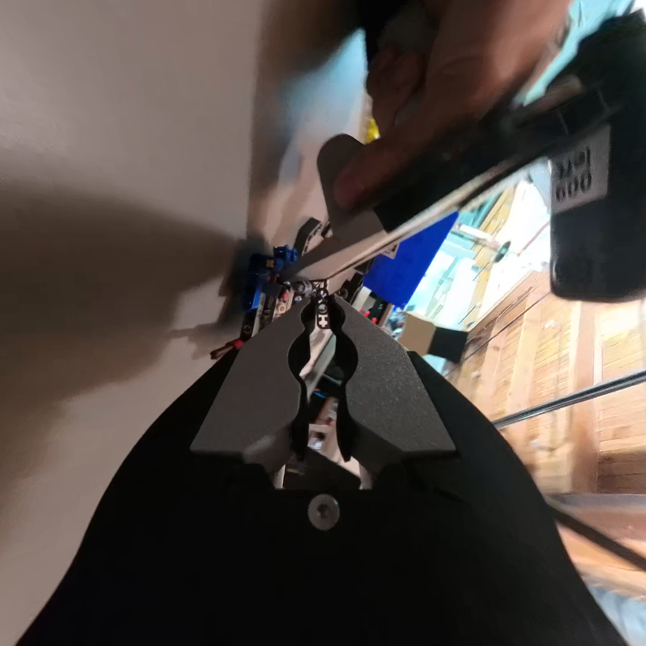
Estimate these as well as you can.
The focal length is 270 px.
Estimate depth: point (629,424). 2813 mm.
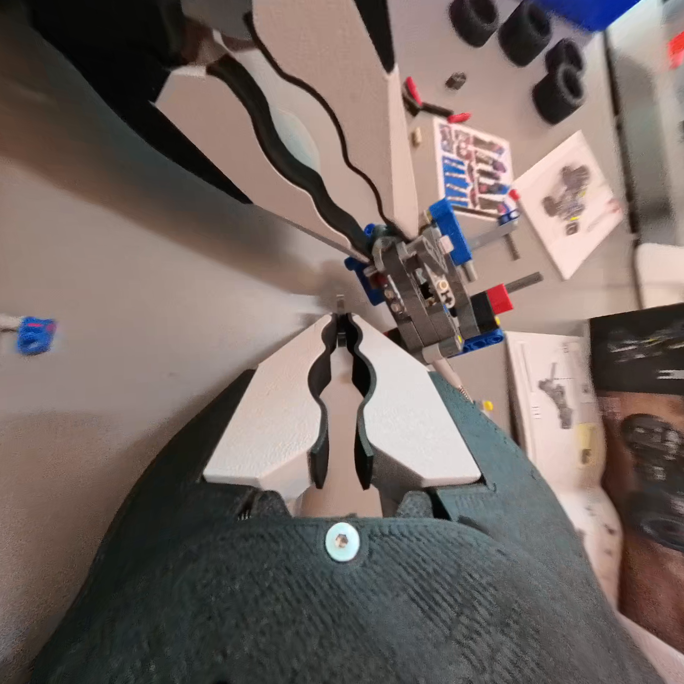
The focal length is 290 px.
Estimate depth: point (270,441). 71 mm.
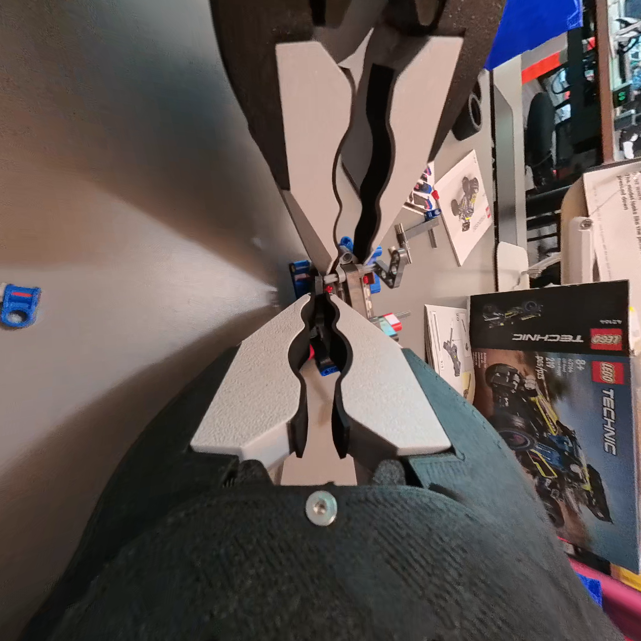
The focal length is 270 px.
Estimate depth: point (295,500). 51 mm.
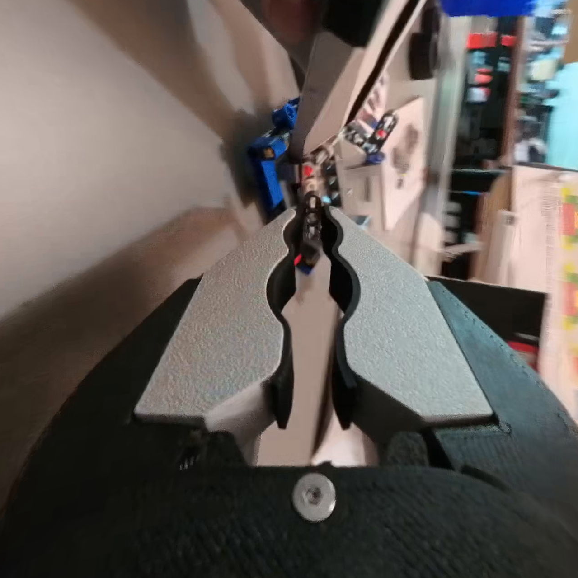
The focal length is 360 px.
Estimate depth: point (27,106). 90 mm.
